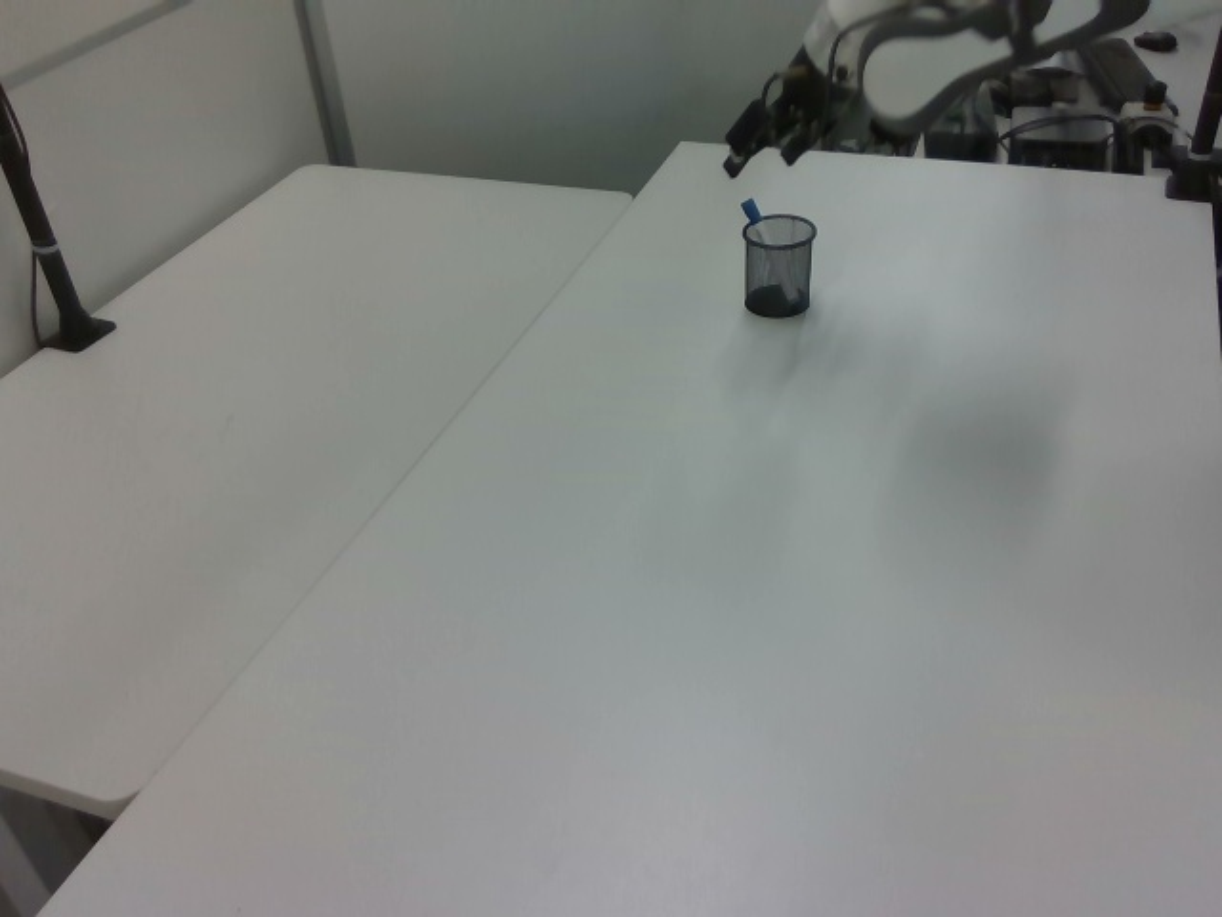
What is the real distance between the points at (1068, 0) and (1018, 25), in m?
0.042
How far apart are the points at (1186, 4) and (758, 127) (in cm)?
42.9
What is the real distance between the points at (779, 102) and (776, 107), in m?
0.007
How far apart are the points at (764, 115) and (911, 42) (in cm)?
22.9
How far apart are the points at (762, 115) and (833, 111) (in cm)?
7.5
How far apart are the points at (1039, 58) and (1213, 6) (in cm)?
13.1
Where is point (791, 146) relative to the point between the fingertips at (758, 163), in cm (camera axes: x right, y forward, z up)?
3.9, 1.2, 2.3
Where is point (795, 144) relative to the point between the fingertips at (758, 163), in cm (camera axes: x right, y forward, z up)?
4.3, 0.6, 2.4
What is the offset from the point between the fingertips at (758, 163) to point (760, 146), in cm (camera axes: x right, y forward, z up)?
-0.7, -7.0, 0.1
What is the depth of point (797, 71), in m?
1.207
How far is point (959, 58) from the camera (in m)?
0.999
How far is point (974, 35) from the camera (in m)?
0.985
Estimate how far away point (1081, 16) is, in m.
0.935
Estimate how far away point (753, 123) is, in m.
1.232
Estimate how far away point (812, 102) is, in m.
1.210
